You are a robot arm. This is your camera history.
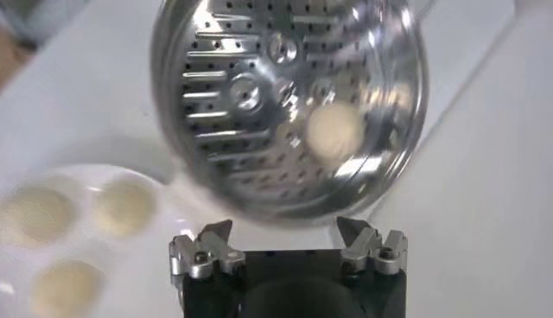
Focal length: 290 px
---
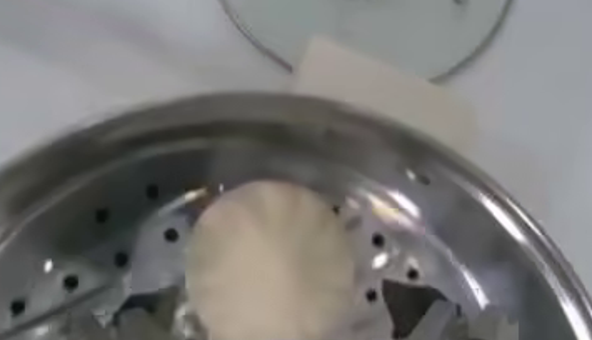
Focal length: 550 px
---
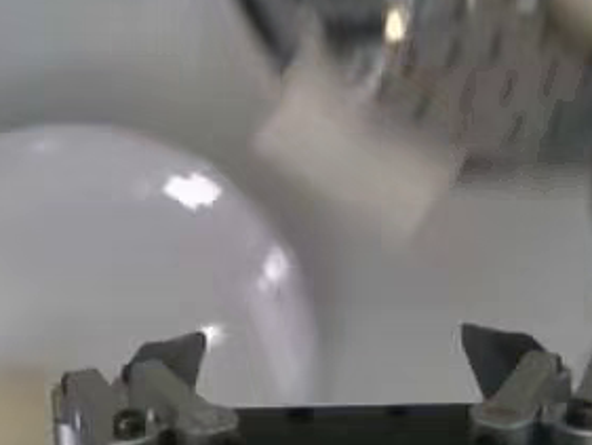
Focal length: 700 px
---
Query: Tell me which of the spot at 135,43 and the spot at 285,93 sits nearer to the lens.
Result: spot at 285,93
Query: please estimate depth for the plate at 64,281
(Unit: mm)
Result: 457
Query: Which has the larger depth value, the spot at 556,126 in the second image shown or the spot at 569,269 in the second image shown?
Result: spot at 556,126 in the second image shown
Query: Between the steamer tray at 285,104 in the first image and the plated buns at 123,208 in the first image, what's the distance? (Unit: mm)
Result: 298
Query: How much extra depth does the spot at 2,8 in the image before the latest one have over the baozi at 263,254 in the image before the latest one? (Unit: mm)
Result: 160
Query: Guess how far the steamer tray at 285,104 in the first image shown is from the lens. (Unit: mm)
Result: 350
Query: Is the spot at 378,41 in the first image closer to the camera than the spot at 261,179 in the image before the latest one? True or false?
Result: False.
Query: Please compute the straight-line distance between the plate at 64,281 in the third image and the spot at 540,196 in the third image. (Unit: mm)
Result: 350
